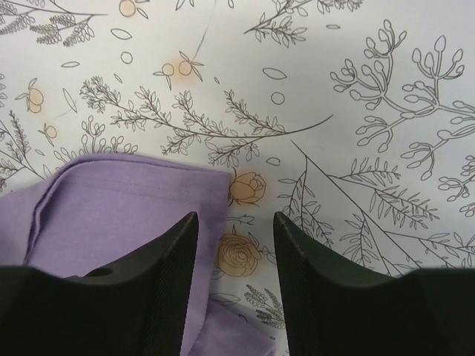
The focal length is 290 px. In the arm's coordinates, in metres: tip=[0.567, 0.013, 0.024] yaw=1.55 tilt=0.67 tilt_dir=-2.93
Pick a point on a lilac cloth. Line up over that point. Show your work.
Lilac cloth: pixel (106, 204)
Spot straight below the gripper: (237, 214)
Gap right in the image ≈ -0.076 m
Gap up in the image ≈ 0.002 m
Image right, in the arm's axes = (cos(yaw), sin(yaw)) = (cos(1.55), sin(1.55)) = (0.021, 1.000)
Image up, in the arm's axes = (-sin(yaw), cos(yaw)) = (-1.000, 0.021)
Move = gap right × image right + gap up × image up = -0.076 × (0.021, 1.000) + 0.002 × (-1.000, 0.021) = (-0.004, -0.076) m
Goal = tip + move = (0.567, 0.013) + (-0.004, -0.076) = (0.563, -0.063) m
Length of the move = √((-0.004)² + (-0.076)²) = 0.076 m
Lined up to begin with (within 0.02 m)? 0.076 ≥ 0.02, so no
